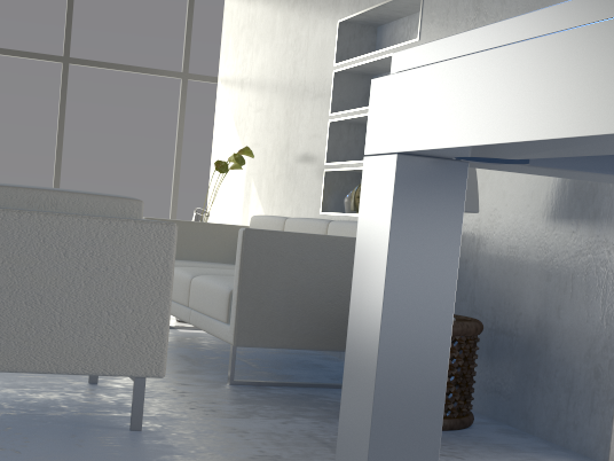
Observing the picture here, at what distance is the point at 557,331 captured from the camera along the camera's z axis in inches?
129

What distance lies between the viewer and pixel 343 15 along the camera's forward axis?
17.1ft

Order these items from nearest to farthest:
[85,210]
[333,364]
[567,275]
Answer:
[85,210]
[567,275]
[333,364]

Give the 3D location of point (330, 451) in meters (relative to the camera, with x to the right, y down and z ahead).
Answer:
(0.07, 0.61, 2.81)

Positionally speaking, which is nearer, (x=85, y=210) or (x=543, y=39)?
(x=543, y=39)

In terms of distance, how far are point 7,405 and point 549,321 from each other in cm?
174

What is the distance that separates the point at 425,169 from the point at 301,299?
2.54 m

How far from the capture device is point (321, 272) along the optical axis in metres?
3.84

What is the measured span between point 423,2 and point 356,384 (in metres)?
3.29

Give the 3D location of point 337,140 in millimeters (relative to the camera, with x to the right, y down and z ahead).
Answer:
(154, -460, 5271)

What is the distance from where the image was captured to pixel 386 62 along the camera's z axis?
16.0ft

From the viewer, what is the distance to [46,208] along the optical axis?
2.76m

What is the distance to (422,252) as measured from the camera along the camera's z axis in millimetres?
1304

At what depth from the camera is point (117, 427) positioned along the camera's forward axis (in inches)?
112

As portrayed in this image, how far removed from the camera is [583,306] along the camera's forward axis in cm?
318

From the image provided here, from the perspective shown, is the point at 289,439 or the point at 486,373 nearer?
the point at 289,439

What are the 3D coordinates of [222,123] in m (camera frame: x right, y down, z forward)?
(-0.59, -0.74, 7.11)

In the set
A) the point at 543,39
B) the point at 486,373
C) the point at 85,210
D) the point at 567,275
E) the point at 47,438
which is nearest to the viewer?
the point at 543,39

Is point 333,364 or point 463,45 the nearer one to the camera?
point 463,45

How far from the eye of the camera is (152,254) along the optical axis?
280cm

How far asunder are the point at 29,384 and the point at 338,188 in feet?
7.62

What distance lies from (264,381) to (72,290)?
50.7 inches

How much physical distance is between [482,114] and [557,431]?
2.35 m
